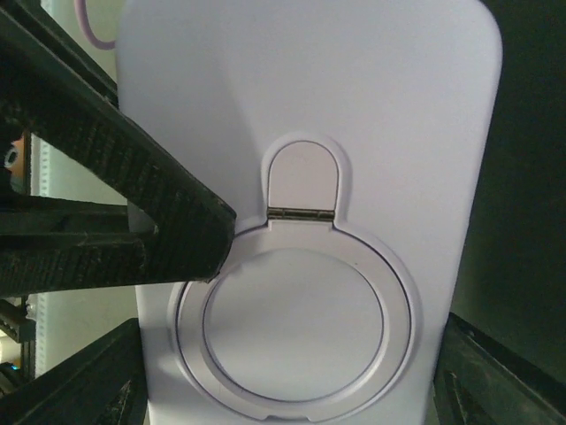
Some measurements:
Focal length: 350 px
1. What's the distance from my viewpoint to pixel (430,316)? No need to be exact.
About 3 in.
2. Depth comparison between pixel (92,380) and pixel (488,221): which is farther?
It would be pixel (488,221).
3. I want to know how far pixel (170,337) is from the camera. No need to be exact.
That's 3 in.
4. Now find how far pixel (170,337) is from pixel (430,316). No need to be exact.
The distance is about 2 in.
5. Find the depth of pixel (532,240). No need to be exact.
I'd estimate 7 in.
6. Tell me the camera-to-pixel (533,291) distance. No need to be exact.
Pixel (533,291) sits about 7 in away.
